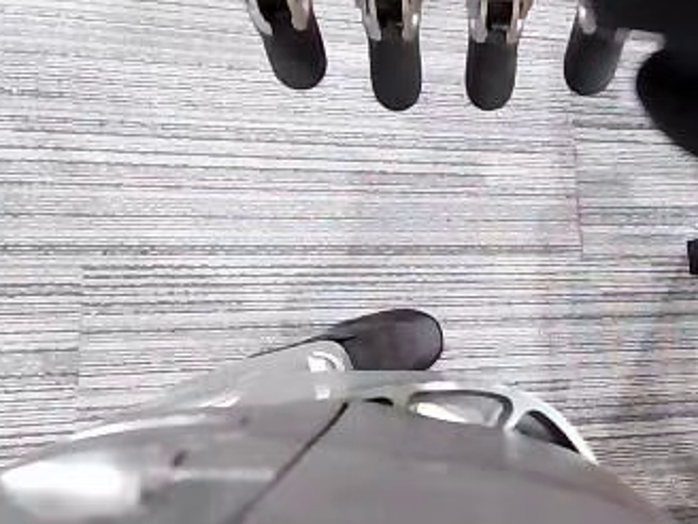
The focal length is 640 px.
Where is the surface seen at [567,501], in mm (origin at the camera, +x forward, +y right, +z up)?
(111, 39, -43)

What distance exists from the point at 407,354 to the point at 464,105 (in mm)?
256

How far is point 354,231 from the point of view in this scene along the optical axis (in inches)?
23.68

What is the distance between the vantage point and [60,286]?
0.58 m

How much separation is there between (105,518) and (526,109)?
1.930ft

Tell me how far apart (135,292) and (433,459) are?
0.49 meters

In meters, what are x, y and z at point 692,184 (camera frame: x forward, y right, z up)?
(0.643, 0.371, 0.084)

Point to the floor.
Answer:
(86, 211)

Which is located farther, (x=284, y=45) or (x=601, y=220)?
(x=601, y=220)

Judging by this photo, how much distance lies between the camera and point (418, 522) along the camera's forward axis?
10.8cm

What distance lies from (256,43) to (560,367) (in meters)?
0.42

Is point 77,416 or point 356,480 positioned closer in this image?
point 356,480

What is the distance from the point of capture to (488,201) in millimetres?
617

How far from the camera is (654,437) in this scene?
23.56 inches

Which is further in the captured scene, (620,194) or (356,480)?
(620,194)

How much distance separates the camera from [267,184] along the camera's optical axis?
1.974 feet

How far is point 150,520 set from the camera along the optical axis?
12.7cm

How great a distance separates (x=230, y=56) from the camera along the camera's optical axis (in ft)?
2.02
